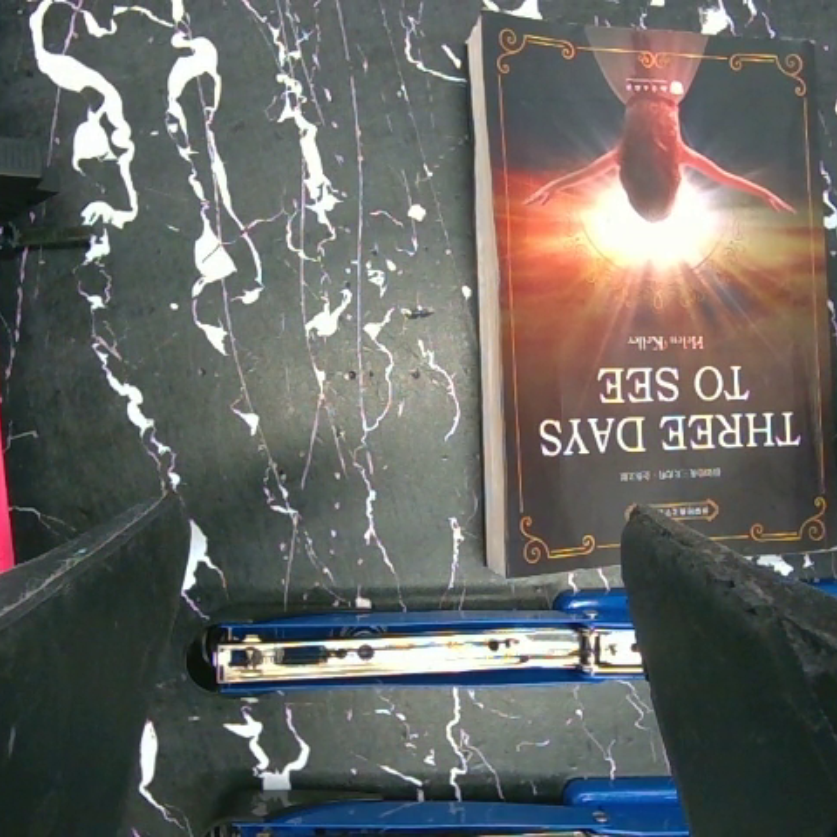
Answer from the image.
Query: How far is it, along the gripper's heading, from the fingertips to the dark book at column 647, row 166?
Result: About 18.3 centimetres.
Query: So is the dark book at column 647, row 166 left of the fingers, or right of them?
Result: Right for the dark book at column 647, row 166.
